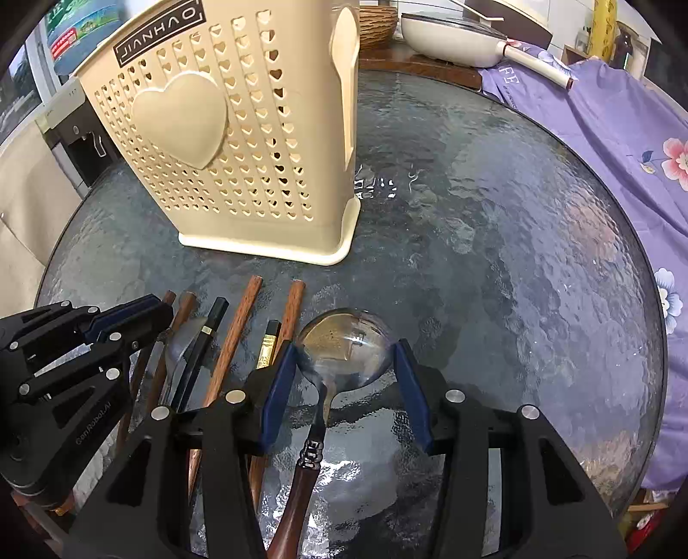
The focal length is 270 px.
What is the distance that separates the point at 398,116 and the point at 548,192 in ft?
0.623

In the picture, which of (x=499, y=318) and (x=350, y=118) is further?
(x=499, y=318)

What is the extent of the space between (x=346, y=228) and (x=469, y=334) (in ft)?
0.318

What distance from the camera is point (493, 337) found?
0.426ft

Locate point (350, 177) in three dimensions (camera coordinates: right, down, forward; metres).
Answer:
(0.004, -0.057, 0.145)

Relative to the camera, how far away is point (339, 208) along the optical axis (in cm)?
13.3

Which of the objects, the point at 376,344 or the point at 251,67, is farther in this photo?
the point at 376,344

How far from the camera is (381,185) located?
198mm

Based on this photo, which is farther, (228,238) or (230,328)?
(228,238)

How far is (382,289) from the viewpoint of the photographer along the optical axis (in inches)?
5.92

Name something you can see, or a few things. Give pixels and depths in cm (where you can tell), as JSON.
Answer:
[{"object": "metal spoon", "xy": [340, 357], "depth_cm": 11.1}, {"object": "white pan", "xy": [451, 38]}, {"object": "cream holder", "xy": [223, 129], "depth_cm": 8.6}, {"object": "purple floral cloth", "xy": [624, 129]}]

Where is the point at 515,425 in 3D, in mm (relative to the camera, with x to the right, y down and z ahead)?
(54, 47, 61)

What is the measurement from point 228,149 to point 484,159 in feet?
0.776

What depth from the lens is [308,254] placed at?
157mm

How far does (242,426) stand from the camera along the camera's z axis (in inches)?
2.59

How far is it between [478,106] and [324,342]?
1.342 ft

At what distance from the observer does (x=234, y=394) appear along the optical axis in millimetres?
75

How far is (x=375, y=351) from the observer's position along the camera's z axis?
11.2 cm
